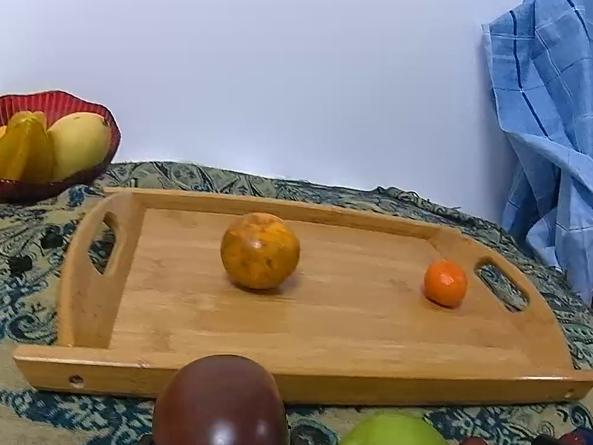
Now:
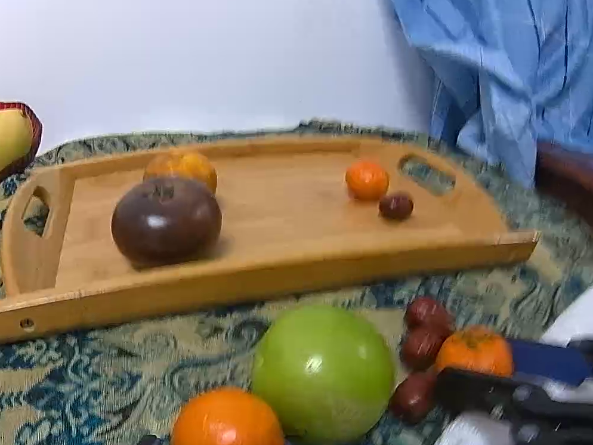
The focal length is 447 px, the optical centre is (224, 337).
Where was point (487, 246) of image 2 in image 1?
[550, 383]
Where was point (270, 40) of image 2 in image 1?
[364, 95]
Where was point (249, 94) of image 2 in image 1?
[332, 146]
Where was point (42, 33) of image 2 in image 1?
[137, 38]
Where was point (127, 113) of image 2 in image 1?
[207, 138]
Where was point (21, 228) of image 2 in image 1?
[85, 258]
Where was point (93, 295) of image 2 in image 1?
[153, 370]
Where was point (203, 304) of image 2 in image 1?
hidden
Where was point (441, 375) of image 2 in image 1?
out of view
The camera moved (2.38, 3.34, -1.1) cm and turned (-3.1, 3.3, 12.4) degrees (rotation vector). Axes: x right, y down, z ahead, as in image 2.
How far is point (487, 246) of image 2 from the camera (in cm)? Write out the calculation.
In image 1: (550, 383)
Lens distortion: too large to triangulate
Depth ≈ 25.8 cm
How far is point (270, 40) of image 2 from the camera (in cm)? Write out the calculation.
In image 1: (364, 95)
Lens distortion: too large to triangulate
Depth ≈ 65.7 cm
